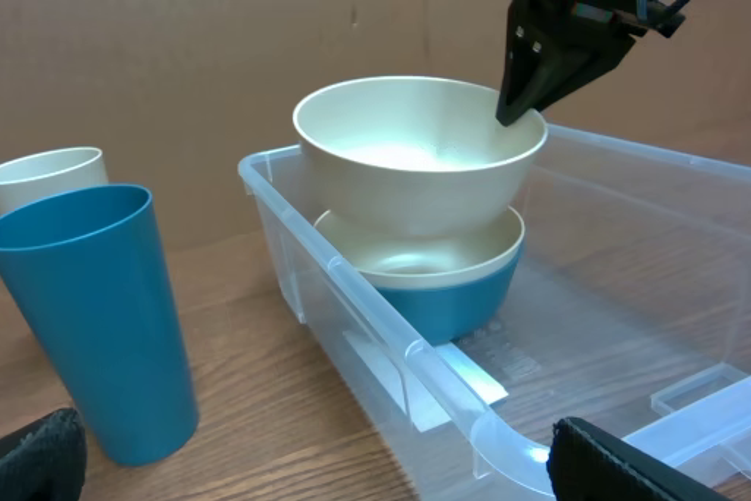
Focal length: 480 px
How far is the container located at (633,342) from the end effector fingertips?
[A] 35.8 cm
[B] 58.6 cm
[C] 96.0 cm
A
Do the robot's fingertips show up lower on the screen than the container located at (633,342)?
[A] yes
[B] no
A
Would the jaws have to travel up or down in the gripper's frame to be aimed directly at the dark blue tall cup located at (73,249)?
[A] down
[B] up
A
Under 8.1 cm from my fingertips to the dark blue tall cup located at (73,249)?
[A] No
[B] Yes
A
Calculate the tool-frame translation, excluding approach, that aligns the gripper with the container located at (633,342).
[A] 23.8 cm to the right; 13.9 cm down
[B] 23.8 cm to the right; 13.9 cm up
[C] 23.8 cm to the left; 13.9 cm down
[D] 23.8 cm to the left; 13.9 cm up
A
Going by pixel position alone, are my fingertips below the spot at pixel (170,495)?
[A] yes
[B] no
B
